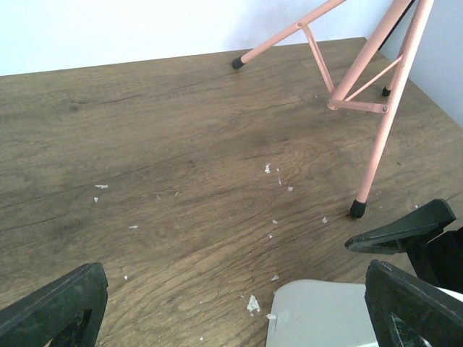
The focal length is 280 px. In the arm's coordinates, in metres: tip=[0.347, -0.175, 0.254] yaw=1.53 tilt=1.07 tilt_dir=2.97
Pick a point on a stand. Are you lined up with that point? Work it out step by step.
Stand: at (393, 90)
Where the gripper would land if lowered vertically: (185, 345)
Gap right in the picture ≈ 0.224 m
Gap up in the picture ≈ 0.265 m
Picture right, in the arm's axes = (cos(yaw), sin(yaw)) = (cos(1.53), sin(1.53)) = (0.041, 0.999)
Picture up, in the arm's axes = (-sin(yaw), cos(yaw)) = (-0.999, 0.041)
Move = gap right × picture right + gap up × picture up = 0.224 × (0.041, 0.999) + 0.265 × (-0.999, 0.041) = (-0.256, 0.235) m
New position = tip + move = (0.347, -0.175) + (-0.256, 0.235) = (0.091, 0.060) m
Length of the move = √((-0.256)² + 0.235²) = 0.348 m
Lined up (within 0.02 m)? 0.348 ≥ 0.02, so no
